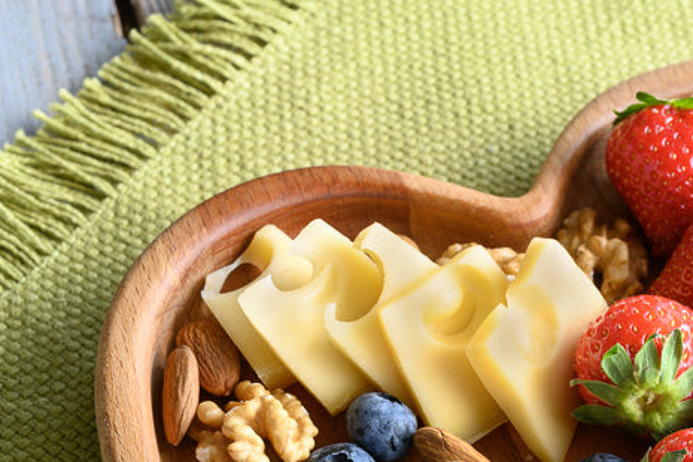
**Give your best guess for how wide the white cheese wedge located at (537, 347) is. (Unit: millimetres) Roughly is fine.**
23

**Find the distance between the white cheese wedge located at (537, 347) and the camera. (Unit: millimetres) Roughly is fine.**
445

